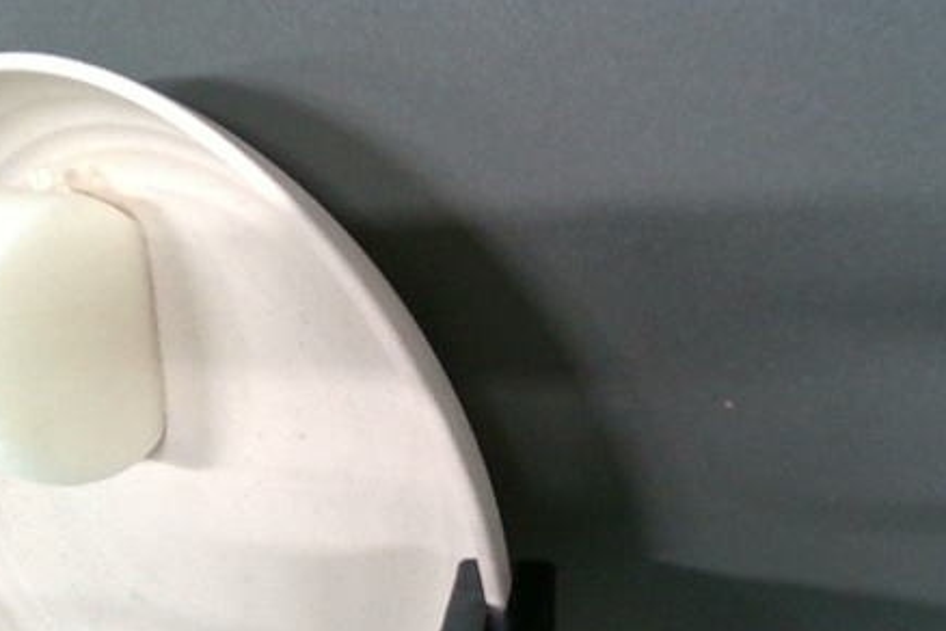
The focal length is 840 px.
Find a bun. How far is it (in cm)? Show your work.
Position in the image: (24, 338)
Endpoints: (21, 189), (21, 478)
Span in the image = 478 - 189 = 289 px
True span ≈ 5.5 cm
Distance = focal length · true span / span in the image = 840 · 5.5 / 289 = 16.0 cm
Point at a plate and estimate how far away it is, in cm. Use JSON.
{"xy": [309, 476], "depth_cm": 17.2}
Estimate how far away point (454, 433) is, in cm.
14.0
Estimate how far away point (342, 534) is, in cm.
17.3
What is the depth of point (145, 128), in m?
0.160
